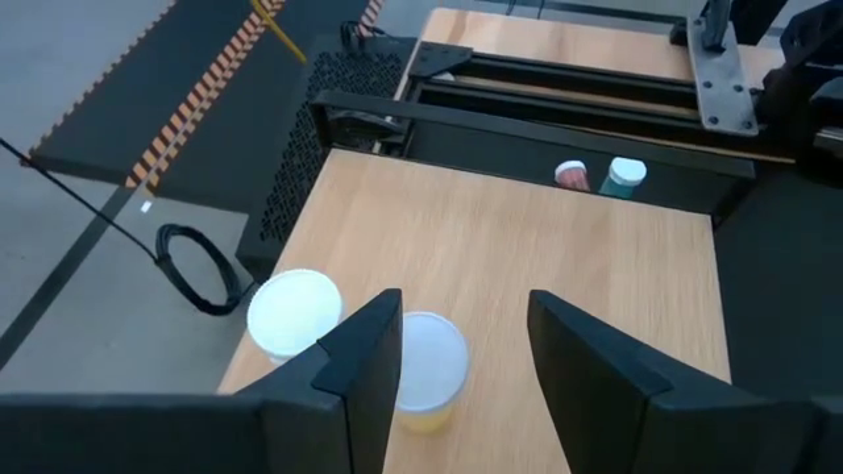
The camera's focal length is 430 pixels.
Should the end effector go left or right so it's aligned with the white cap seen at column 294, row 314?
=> left
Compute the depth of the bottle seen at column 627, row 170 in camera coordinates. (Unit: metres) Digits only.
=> 0.33
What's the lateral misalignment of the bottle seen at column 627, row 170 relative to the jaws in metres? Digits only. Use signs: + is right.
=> 0.15
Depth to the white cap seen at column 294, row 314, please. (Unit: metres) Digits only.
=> 0.12
